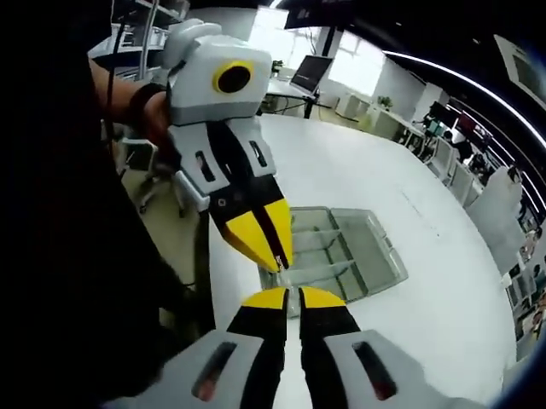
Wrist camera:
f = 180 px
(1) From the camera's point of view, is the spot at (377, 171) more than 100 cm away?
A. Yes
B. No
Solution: B
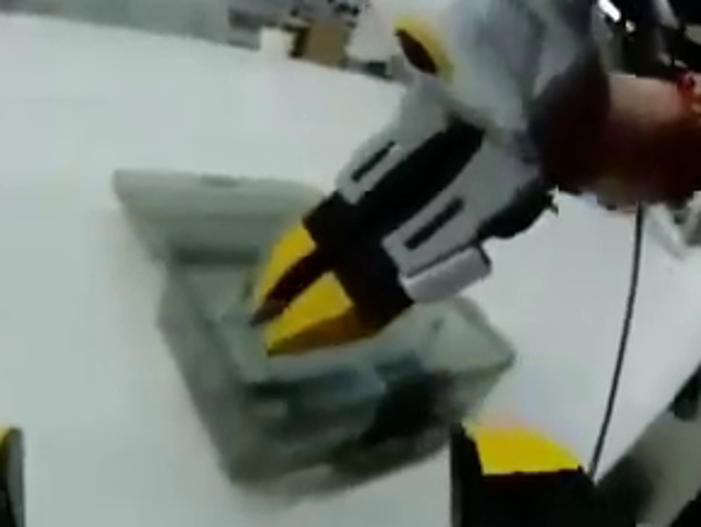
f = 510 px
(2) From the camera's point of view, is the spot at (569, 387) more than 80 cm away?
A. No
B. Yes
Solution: A
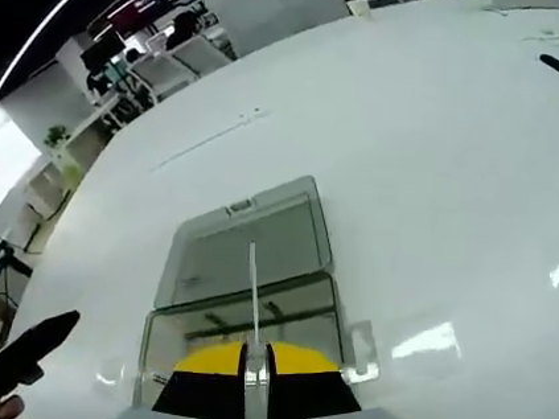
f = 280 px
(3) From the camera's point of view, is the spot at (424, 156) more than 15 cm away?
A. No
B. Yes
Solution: B
